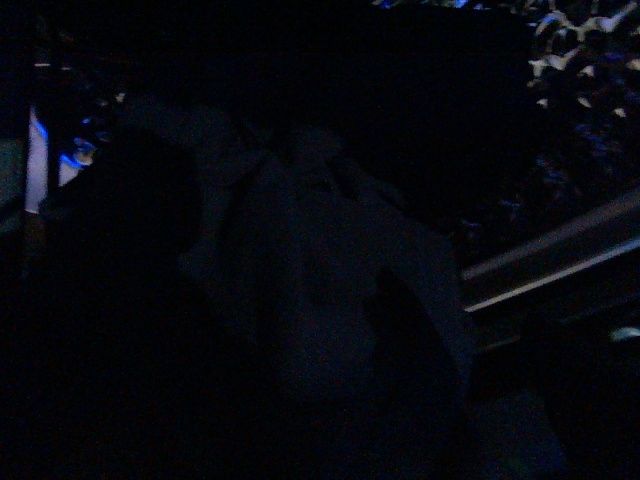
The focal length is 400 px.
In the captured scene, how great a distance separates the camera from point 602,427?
74 mm

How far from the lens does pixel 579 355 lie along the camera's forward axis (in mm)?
81

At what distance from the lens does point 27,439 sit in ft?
0.20

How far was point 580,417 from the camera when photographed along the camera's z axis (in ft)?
0.26

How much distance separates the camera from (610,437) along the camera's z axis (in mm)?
73

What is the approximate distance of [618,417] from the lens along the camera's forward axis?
7.1 centimetres

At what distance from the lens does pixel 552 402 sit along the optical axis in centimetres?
8.8
